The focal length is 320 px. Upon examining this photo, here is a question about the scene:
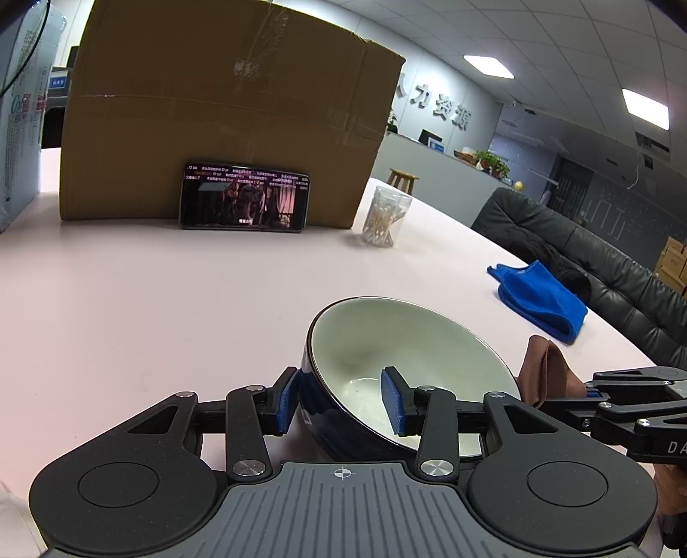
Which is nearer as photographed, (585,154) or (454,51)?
(454,51)

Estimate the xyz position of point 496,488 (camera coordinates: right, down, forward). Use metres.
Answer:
(0.031, 0.039, 0.051)

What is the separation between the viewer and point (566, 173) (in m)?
4.725

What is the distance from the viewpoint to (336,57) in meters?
0.326

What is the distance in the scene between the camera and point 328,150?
39.8 centimetres

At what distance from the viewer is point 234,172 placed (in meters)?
0.343

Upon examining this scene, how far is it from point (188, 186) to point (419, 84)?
192.56 inches

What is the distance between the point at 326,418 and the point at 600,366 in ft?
1.401

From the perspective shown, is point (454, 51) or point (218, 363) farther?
point (454, 51)

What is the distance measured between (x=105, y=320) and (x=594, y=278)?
6.182 ft

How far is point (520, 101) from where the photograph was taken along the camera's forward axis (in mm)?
4031

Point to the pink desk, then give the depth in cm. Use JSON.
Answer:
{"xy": [150, 301], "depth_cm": 20.7}

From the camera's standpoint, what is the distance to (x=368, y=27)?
10.231 feet

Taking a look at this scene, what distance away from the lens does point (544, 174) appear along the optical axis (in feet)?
16.092

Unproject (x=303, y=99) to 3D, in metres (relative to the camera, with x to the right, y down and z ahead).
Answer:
(-0.050, -0.243, 0.341)

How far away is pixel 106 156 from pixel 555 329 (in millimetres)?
603

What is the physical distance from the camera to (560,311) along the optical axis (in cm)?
42.1

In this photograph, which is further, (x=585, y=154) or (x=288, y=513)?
(x=585, y=154)
